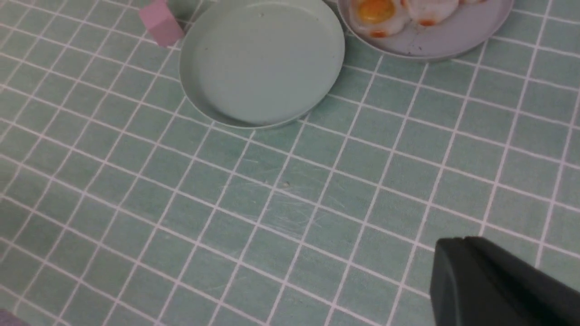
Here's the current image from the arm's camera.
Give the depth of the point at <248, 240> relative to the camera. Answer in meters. 0.402
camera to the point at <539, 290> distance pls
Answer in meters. 0.084
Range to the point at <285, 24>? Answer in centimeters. 48.4
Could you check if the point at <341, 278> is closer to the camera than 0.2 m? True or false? False
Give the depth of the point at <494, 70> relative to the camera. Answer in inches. 16.5
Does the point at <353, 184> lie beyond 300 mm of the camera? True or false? True
